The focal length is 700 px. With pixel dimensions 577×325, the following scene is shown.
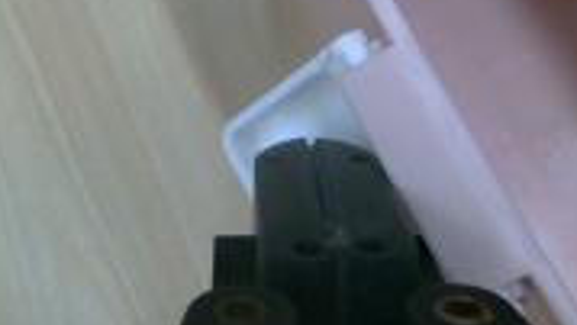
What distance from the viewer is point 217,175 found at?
21.6cm

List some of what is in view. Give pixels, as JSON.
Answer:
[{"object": "white latch", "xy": [288, 114]}]

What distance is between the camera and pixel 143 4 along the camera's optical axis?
223mm

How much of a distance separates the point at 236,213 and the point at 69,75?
7.1 centimetres

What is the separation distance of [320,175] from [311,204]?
13mm

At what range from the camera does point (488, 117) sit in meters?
0.207

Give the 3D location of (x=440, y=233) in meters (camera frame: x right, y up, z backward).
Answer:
(0.020, -0.009, -0.093)

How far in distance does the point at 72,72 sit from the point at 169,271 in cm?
7.2

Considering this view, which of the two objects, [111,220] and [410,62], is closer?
[410,62]

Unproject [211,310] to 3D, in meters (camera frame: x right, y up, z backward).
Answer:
(-0.008, -0.016, -0.075)

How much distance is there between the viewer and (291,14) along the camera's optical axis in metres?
0.218

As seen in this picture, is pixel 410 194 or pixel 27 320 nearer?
pixel 410 194

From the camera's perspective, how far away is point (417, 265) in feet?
0.276

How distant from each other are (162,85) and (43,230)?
0.060 metres

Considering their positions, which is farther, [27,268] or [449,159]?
[27,268]

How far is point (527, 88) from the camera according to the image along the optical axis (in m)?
0.207

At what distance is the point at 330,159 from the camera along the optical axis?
114 millimetres

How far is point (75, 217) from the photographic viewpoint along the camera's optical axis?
0.717 ft
